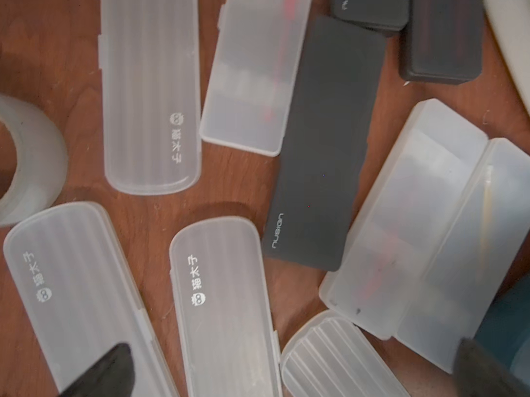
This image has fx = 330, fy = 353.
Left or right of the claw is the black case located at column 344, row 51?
right
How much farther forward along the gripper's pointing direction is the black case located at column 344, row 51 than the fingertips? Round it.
23 cm from the fingertips.
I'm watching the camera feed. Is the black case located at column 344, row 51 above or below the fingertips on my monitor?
In the picture, the black case located at column 344, row 51 is above the fingertips.
